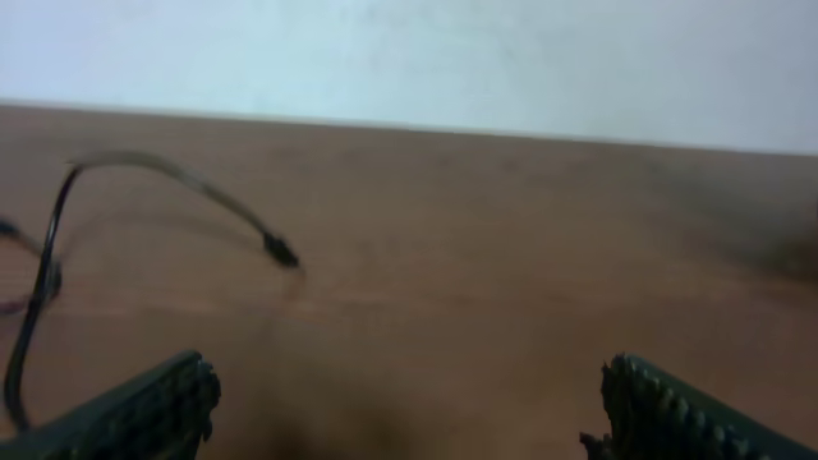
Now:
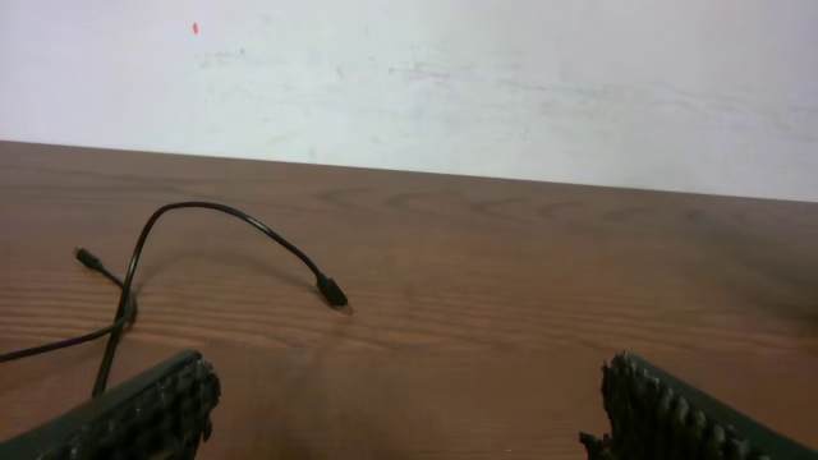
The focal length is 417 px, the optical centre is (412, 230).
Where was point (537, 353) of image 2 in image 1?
[497, 303]
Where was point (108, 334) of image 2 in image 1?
[22, 309]
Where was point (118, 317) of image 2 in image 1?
[34, 290]
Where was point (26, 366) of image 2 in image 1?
out of view
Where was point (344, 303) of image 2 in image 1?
[295, 264]
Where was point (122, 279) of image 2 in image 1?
[37, 248]
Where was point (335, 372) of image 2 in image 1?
[288, 334]
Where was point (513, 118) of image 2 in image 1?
[468, 65]
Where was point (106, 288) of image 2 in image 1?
[18, 259]
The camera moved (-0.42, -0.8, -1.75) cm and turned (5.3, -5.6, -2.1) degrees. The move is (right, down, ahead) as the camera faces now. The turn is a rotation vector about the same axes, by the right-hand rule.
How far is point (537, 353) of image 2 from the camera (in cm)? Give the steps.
Same point in image 1: (497, 303)
Lens distortion: small
Corrected for the turn = (497, 303) rotated by (-5.3, 5.6, 2.1) degrees = (539, 350)
Disparity in y = 350 - 353 = -3 px, too small to triangulate
Depth by eye ≈ 33.5 cm
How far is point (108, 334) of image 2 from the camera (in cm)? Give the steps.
Same point in image 1: (22, 309)
Lens distortion: small
Corrected for the turn = (22, 309) rotated by (-5.3, 5.6, 2.1) degrees = (83, 329)
Disparity in x = 83 - 108 = -25 px
Pixels from centre = 83 - 412 = -329 px
Depth = (focal length × move right - pixels from centre × move ahead) / disparity = (417 × (-0.42) - (-329) × (-1.75)) / (-25) = (-175.14 - 575.75) / (-25) = -750.89 / (-25) = 30.0 cm
